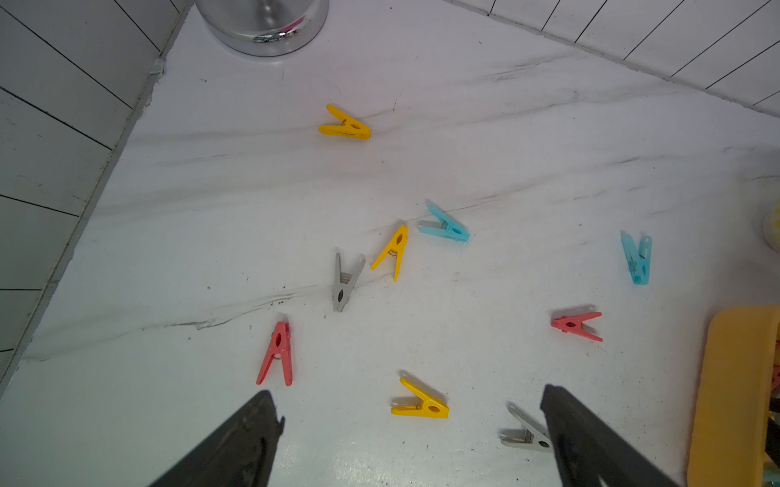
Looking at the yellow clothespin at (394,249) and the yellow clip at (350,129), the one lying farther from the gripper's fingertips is the yellow clip.
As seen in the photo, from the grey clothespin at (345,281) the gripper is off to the right.
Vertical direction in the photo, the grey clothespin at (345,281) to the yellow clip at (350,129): up.
